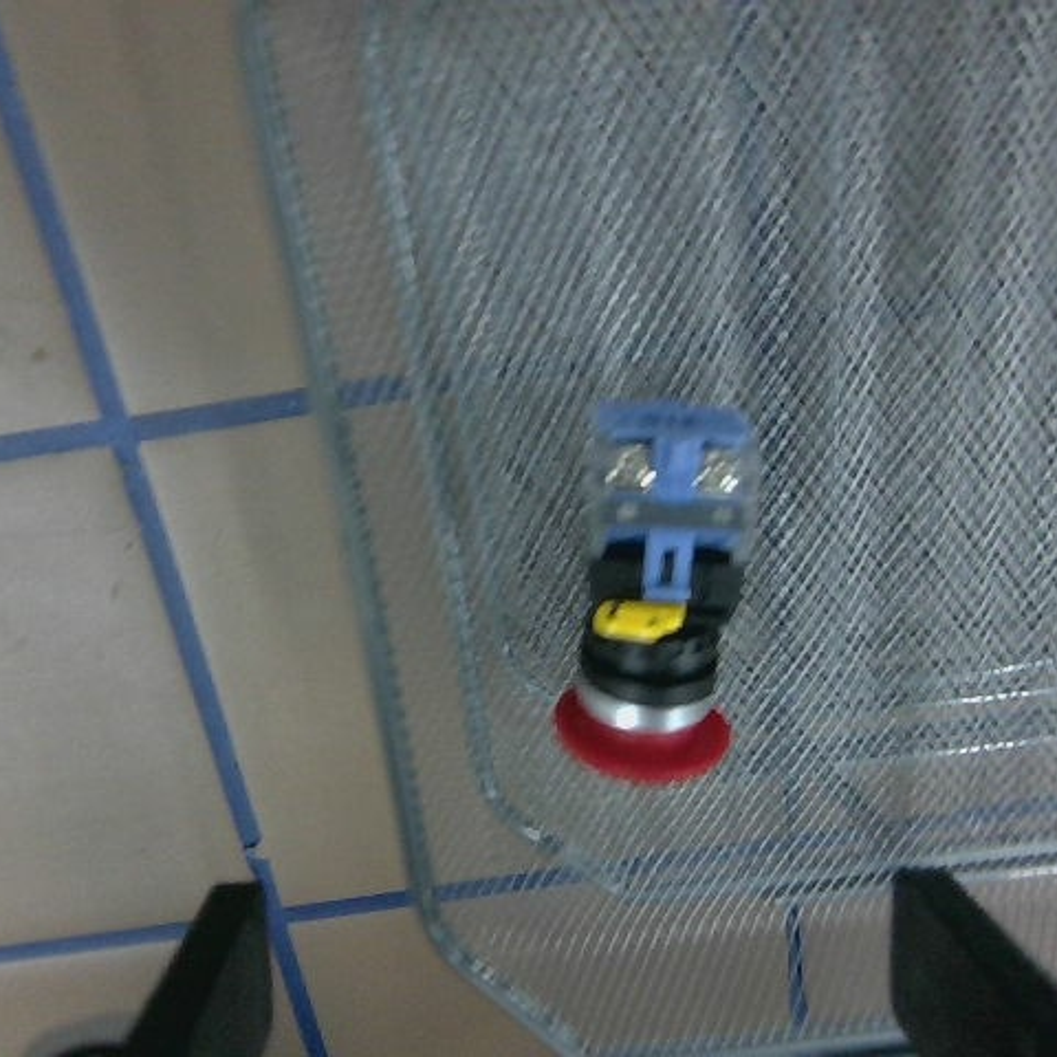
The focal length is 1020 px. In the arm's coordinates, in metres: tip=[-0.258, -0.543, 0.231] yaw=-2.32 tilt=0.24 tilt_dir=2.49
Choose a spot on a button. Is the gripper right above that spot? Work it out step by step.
Button: pixel (659, 597)
Where the gripper would land: (513, 467)
Offset right in the picture ≈ 0.036 m
Offset up in the picture ≈ -0.010 m
Picture right, in the arm's axes = (cos(yaw), sin(yaw)) = (cos(-2.32), sin(-2.32)) = (-0.681, -0.732)
Picture up, in the arm's axes = (-sin(yaw), cos(yaw)) = (0.732, -0.681)
Move = offset right × picture right + offset up × picture up = 0.036 × (-0.681, -0.732) + (-0.010) × (0.732, -0.681) = (-0.032, -0.020) m
Goal = tip + move = (-0.258, -0.543) + (-0.032, -0.020) = (-0.290, -0.563) m
Length of the move = √((-0.032)² + (-0.020)²) = 0.038 m
Lined up (within 0.02 m)? 0.038 ≥ 0.02, so no
